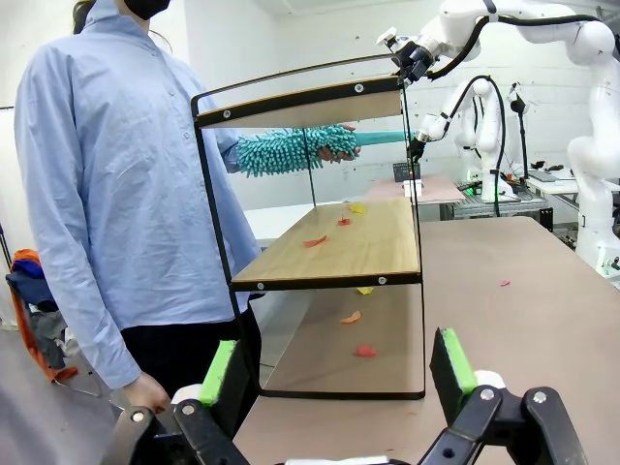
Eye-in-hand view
**Question:** Which object has the greater depth, point (197, 35) or point (80, 61)?
**Answer:** The more distant is point (197, 35).

**Question:** which one closer to camera, point (286, 405) or point (147, 291)?
**Answer:** Closer: point (286, 405)

**Question:** Which of point (556, 53) and point (571, 221) is the camera farther from?
**Answer:** Point (571, 221) is further away.

**Question:** How far does the camera sit from point (356, 400), in inches? No need to be exact.
**Answer:** The camera is 15 in from point (356, 400).

**Question:** Find the distance between point (356, 400) and point (197, 35). Answer in inches. No need to be exact.
**Answer:** 84 in or so.

